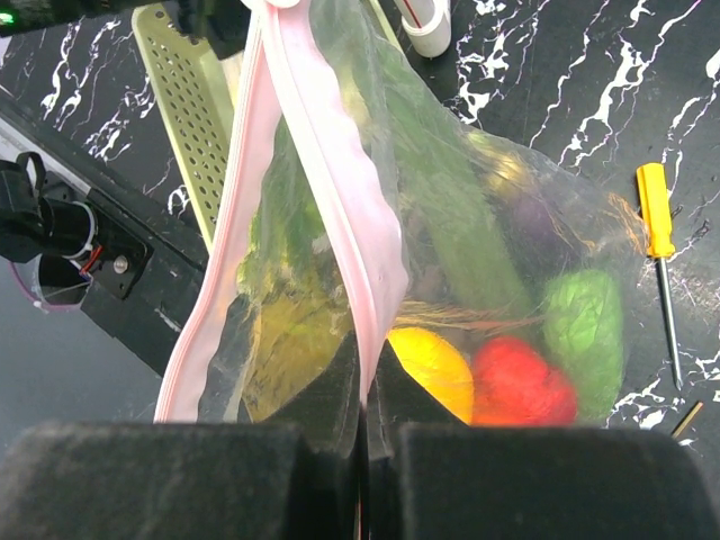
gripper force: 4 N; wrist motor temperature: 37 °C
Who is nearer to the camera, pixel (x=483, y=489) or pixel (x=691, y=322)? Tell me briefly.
It's pixel (x=483, y=489).
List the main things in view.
Zippered clear bag of colorful produce-like items, screwdriver, perforated basket, white cylindrical object, black gripper, marbled surface.
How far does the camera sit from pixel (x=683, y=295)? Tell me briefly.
Close to 14 in.
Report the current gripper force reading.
The gripper force reads 4 N.
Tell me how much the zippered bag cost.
I can't tell the bag's price from a photo.
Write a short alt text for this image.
A black gripper at a clear, pink-edged zippered bag of colorful items on a black marbled surface.
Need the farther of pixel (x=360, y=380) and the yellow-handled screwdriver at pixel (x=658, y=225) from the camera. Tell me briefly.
That would be the yellow-handled screwdriver at pixel (x=658, y=225).
